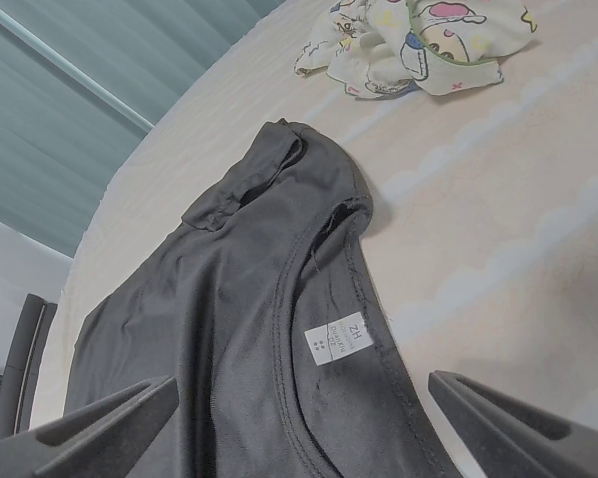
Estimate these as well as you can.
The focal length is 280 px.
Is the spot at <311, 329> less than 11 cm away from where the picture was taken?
No
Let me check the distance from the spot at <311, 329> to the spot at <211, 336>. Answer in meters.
Approx. 0.096 m
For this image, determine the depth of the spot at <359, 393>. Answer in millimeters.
Approx. 122 mm
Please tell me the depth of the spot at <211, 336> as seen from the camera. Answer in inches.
Approx. 8.2 in
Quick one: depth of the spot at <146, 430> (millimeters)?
Approx. 67 mm
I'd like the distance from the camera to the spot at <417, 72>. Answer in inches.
Approx. 6.1 in
